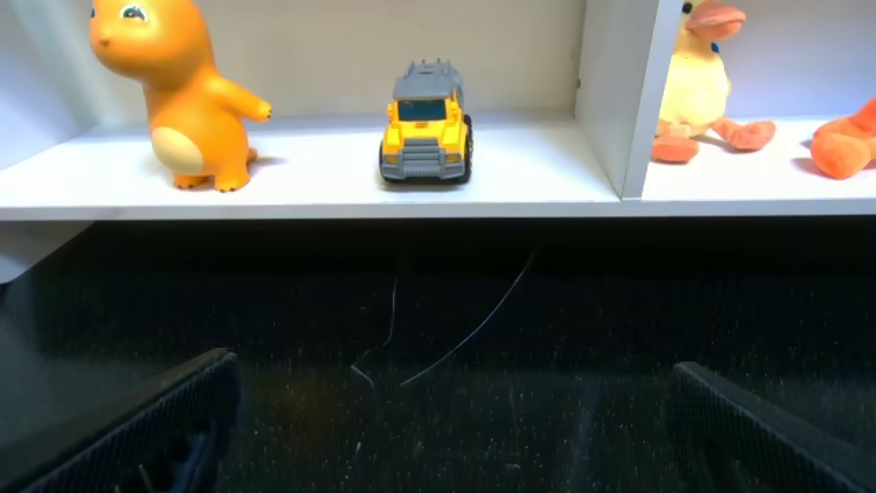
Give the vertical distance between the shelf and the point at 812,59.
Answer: It's 1.5 inches up.
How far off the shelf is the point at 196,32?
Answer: It's 4.3 inches up.
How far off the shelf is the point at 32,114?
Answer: It's 1.3 inches up.
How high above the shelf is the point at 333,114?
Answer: Its height is 0.0 inches.
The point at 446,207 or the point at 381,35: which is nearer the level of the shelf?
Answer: The point at 446,207 is lower.
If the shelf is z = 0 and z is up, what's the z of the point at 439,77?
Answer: It's 2.8 inches up.
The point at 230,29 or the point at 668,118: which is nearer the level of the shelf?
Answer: It's the point at 668,118.
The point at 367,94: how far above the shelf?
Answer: Its height is 0.8 inches.
